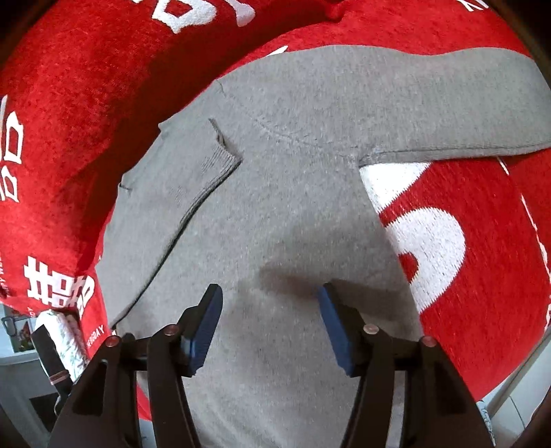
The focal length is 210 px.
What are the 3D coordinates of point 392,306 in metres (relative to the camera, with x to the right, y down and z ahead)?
(0.072, 0.043, 0.105)

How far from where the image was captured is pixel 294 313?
5.35 inches

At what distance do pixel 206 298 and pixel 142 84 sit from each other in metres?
0.285

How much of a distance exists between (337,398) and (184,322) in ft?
0.367

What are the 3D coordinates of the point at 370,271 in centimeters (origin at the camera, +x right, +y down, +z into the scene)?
(6.1, 2.3, 11.8)

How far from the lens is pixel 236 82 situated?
0.186 m

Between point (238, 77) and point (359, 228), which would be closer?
point (359, 228)

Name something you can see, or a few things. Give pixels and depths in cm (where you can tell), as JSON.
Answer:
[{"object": "red blanket", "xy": [482, 241]}, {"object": "sweater", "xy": [282, 214], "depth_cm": 14.9}, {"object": "ribbed cuff", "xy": [220, 162], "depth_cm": 17.4}]

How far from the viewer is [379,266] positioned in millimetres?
115

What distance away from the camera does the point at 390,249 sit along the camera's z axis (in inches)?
4.58

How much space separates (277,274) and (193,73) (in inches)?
11.25

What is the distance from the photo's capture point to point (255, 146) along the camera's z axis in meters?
0.168

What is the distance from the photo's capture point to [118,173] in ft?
0.965

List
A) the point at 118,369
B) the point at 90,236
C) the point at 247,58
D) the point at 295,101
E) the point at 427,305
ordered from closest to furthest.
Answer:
the point at 118,369 → the point at 427,305 → the point at 295,101 → the point at 247,58 → the point at 90,236

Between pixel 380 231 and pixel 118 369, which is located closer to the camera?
pixel 118 369

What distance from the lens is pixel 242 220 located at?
0.537ft

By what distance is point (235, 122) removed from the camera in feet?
0.598

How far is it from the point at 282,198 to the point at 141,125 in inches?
10.50
